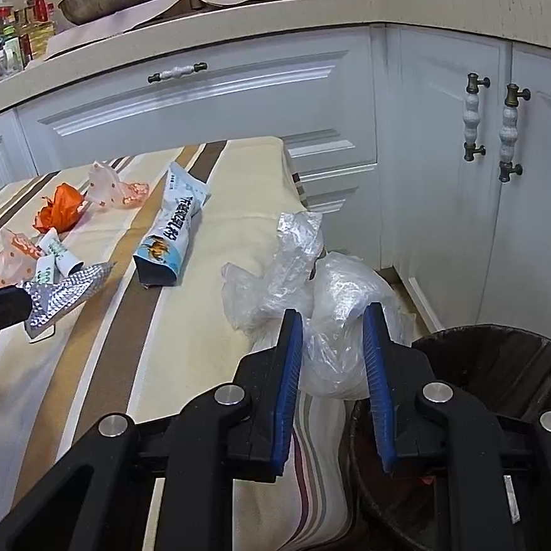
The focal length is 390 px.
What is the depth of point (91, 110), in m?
0.646
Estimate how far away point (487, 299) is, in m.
0.557
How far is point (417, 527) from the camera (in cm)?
26.7
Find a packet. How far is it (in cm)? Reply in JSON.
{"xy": [160, 255], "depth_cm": 22.9}
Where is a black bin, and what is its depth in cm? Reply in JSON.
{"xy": [516, 371], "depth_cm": 37.9}
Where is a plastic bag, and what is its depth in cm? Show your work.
Location: (345, 286)
Opposite edges: (348, 399), (368, 266)
Apparent span = √((368 - 348)² + (399 - 266)²) = 134 px
Actual span ≈ 4.9 cm
Distance from the camera = focal length × actual span / apparent span = 390 × 4.9 / 134 = 14.3 cm
